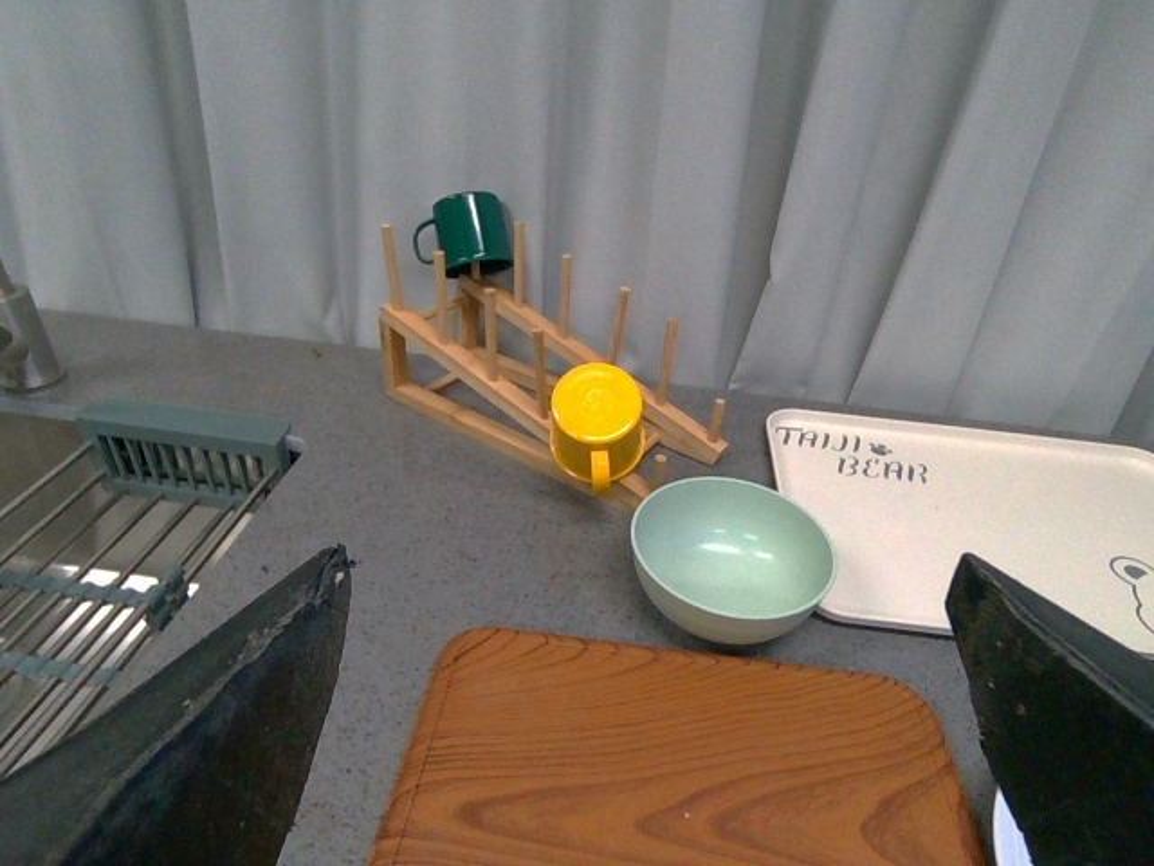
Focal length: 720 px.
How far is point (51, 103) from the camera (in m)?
0.703
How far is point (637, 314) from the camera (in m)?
0.738
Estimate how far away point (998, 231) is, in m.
0.643
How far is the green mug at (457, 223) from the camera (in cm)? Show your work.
Physical span: about 7.1 cm
Endpoints: (452, 196), (466, 270)
Apparent span = sqrt((466 - 452)^2 + (270 - 196)^2) = 75 px
Depth = focal length * physical span / apparent span = 720 * 7.1 / 75 = 68.2 cm
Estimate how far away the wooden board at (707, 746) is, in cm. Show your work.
Physical span: about 30.5 cm
Endpoints: (410, 746), (945, 746)
Apparent span = 945 - 410 = 535 px
Depth = focal length * physical span / apparent span = 720 * 30.5 / 535 = 41.0 cm
